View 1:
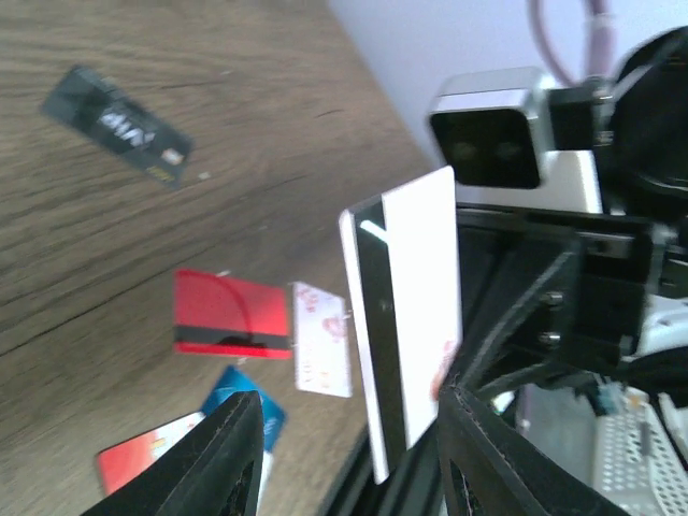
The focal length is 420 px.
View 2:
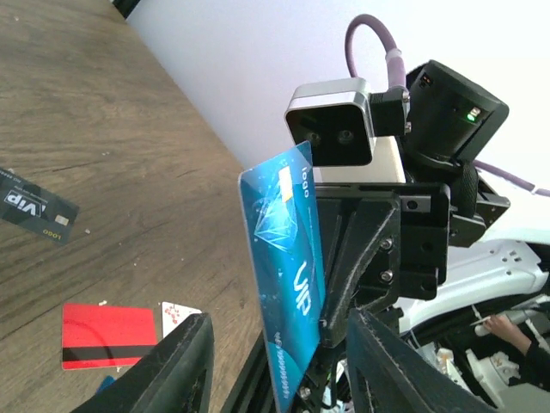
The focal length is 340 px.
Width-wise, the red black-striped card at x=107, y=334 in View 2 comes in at 5.3 cm.
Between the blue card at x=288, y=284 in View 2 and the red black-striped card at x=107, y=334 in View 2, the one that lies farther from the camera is the red black-striped card.
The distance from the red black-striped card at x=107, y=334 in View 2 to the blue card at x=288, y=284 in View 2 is 24.9 cm.
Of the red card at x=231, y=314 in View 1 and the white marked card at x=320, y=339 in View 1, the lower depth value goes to the red card.
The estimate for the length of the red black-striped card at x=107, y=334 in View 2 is 8.6 cm.
